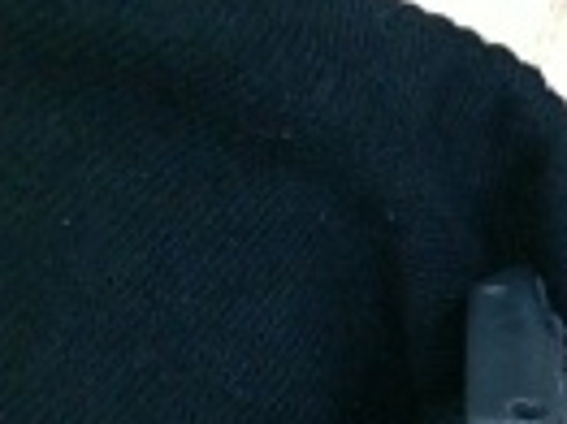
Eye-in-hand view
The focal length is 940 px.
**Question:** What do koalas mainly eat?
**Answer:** Eucalyptus leaves

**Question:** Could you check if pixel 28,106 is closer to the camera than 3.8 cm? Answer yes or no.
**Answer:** no

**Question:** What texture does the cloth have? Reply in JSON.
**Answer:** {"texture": "fine diagonal ribbing"}

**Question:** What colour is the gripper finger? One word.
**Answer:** Grey

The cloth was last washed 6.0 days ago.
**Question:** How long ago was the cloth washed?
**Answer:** 6.0 days ago

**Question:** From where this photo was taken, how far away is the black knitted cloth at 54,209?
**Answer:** 8.2 cm

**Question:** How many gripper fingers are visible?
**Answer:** There is one gripper finger visible.

